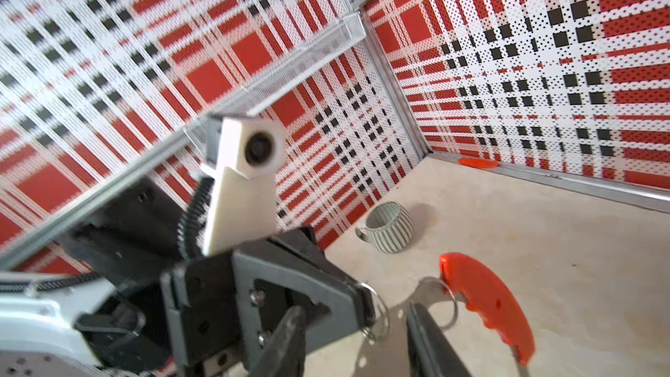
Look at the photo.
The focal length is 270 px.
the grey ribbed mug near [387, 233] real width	11 centimeters
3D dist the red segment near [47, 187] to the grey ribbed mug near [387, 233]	68 centimeters
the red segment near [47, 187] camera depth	54 centimeters
